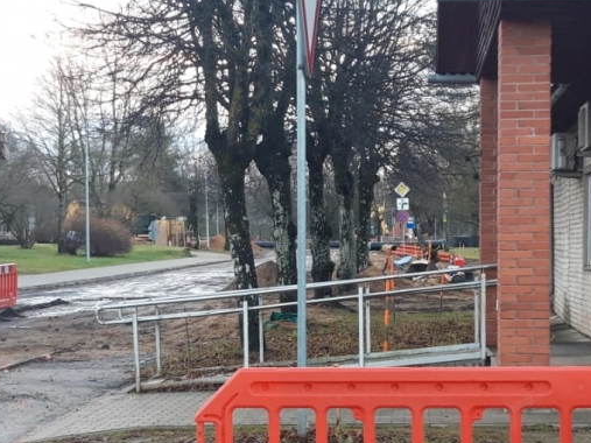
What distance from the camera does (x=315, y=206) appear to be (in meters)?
27.0

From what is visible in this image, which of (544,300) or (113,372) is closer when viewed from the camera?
(544,300)

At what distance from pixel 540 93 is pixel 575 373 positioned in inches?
198

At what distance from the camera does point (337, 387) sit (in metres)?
6.16

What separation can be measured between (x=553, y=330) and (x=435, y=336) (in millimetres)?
2012

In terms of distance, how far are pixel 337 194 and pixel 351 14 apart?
619cm

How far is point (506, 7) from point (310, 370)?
17.9ft

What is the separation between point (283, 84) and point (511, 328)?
10527mm

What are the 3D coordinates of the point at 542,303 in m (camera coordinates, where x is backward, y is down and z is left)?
(-10.62, 0.68, -2.05)

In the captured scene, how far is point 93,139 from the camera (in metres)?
59.9

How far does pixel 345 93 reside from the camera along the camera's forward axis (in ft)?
78.7

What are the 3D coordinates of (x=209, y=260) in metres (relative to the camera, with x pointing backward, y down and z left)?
(-67.07, 2.05, 4.47)

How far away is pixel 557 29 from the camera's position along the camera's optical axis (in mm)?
11807

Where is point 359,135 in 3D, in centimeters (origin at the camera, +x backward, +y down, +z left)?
(-2513, -165, -125)

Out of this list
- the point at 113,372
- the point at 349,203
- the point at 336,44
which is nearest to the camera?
the point at 113,372

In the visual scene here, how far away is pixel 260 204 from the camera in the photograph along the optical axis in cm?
5617

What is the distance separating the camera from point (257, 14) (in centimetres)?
1896

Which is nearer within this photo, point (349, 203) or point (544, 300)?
point (544, 300)

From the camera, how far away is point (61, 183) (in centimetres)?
6588

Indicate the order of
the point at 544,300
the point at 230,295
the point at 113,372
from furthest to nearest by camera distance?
the point at 113,372, the point at 230,295, the point at 544,300

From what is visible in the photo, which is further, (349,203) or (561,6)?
(349,203)

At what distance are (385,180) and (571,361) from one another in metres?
26.0

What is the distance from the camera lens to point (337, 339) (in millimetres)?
17624
